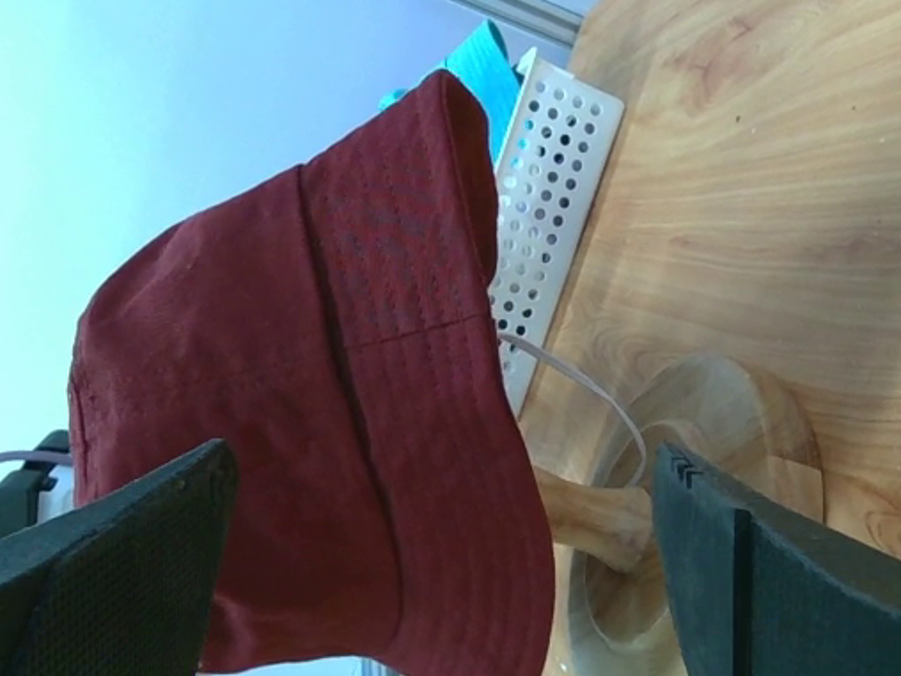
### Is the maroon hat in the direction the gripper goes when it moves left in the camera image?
yes

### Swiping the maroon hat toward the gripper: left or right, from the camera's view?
right

